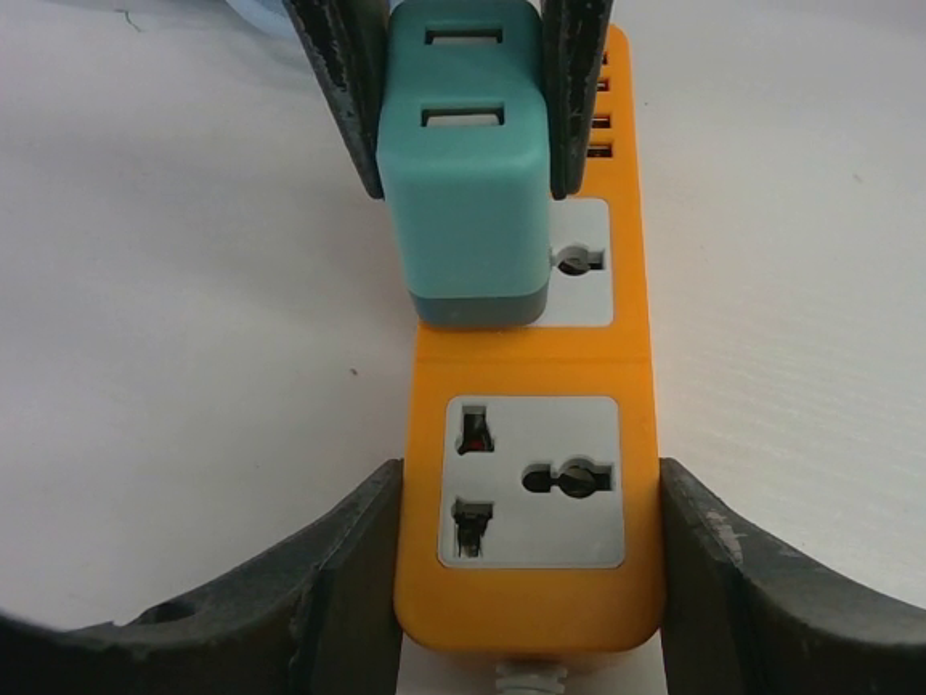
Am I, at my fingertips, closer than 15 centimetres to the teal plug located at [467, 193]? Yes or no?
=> Yes.
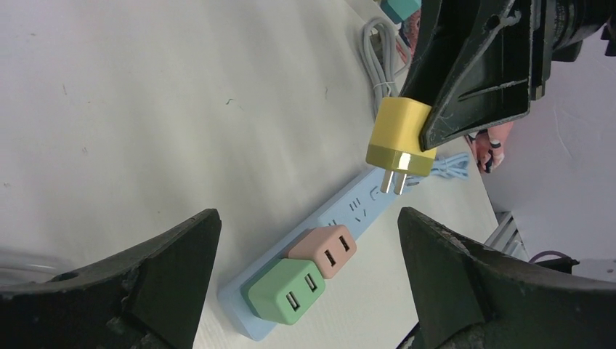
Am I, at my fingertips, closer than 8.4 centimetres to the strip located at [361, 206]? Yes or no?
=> No.
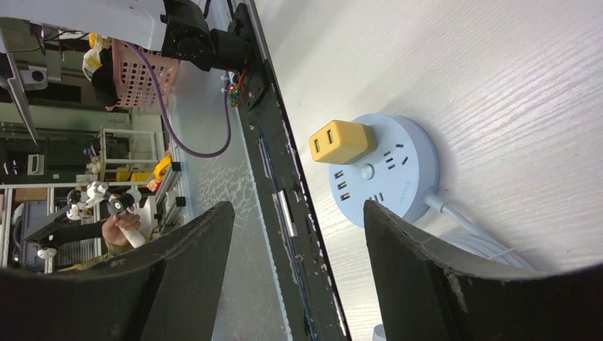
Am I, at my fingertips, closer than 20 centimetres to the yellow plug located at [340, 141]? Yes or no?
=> Yes.
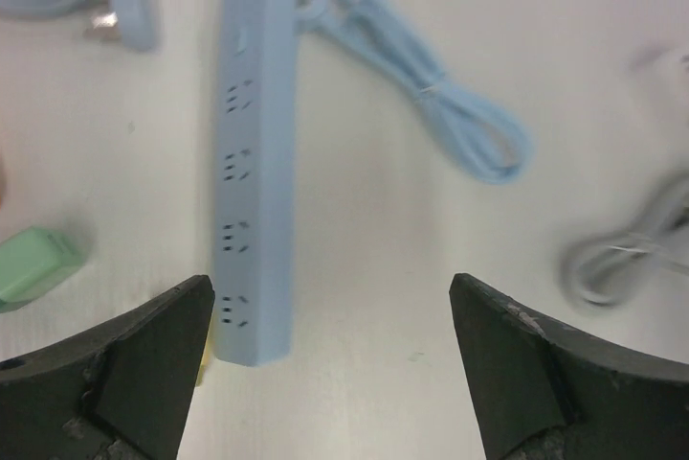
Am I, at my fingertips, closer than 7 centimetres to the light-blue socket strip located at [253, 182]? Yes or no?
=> No.
